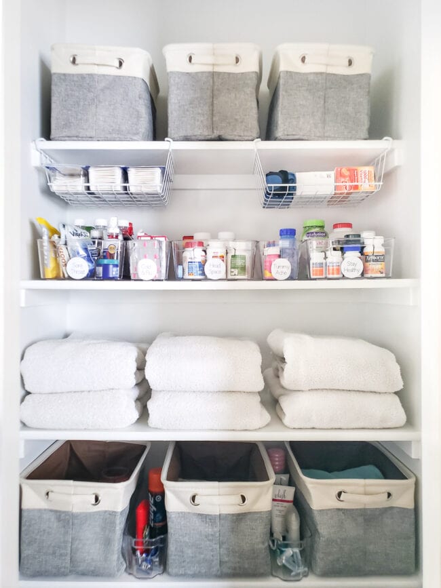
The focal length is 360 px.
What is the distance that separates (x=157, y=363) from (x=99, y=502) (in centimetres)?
39

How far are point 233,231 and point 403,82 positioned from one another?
2.19ft

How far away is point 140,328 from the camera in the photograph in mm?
1320

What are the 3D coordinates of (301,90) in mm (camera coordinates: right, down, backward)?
(233, -584, -1045)

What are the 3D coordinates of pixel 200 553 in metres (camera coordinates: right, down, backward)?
(-0.05, 0.68, -0.96)

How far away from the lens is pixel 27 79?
1021mm

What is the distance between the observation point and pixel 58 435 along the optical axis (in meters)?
0.97

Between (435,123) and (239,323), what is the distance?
82 cm

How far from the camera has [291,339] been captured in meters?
1.03

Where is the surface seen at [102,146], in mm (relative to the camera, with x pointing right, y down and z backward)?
(-338, -421, -1041)

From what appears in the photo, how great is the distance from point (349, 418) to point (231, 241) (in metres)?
0.59

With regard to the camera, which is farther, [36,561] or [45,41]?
[45,41]

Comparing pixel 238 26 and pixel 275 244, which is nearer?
pixel 275 244

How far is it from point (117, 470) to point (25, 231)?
0.81 m

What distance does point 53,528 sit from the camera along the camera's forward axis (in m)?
0.96

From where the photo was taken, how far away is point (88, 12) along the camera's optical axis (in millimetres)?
1287

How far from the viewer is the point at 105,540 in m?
0.96

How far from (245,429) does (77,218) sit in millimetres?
933

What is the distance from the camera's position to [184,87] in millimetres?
1040

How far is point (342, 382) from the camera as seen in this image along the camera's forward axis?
100cm
